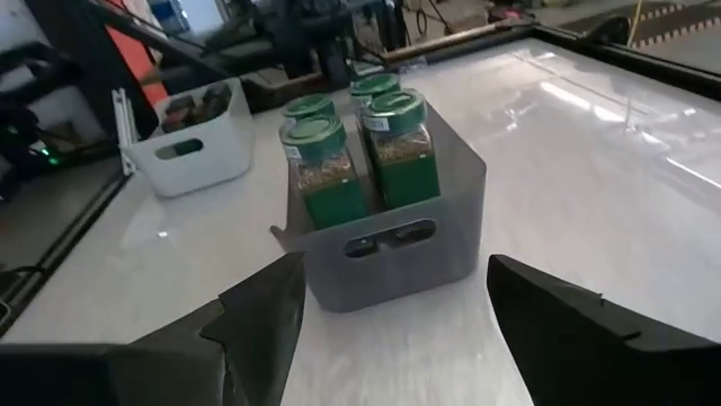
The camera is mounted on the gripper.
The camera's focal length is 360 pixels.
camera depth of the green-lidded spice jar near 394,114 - 24.9 cm.
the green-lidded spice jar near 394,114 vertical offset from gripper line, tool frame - Up 2.6 cm.
